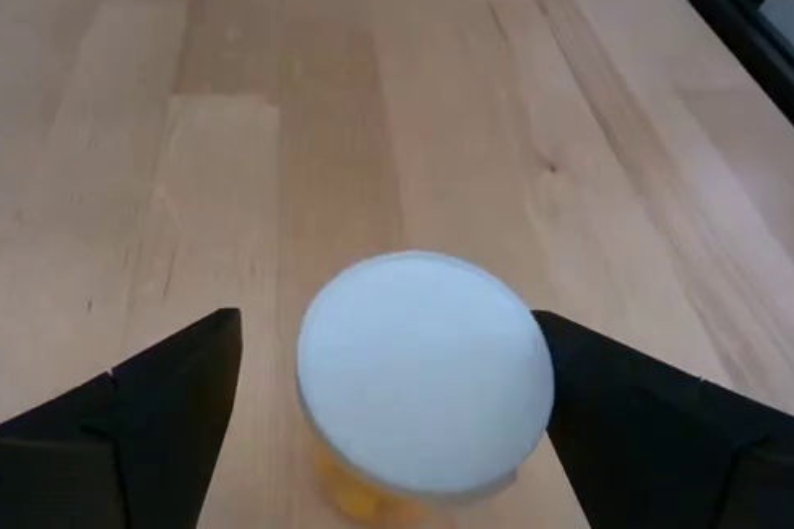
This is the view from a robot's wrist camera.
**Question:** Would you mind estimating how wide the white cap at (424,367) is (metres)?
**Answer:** 0.044 m.

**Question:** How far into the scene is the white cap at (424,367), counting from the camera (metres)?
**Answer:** 0.091 m.

